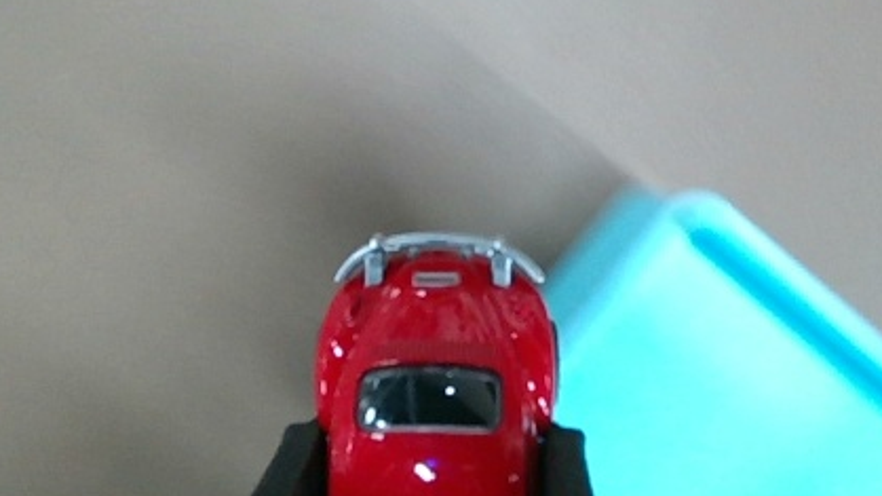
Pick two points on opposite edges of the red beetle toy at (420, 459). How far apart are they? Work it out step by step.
Real size ≈ 3.6 cm
Endpoints: (328, 459), (539, 459)
Size in pixels = 539 - 328 = 211 px
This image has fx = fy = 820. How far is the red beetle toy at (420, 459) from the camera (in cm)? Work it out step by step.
Distance = focal length × real size / size in pixels = 820 × 3.6 / 211 = 14.0 cm
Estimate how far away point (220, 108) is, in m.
0.35
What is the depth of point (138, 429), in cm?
36.6
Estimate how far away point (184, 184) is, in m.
0.35
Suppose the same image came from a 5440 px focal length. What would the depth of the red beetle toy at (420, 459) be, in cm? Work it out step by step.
Distance = focal length × real size / size in pixels = 5440 × 3.6 / 211 = 92.8 cm
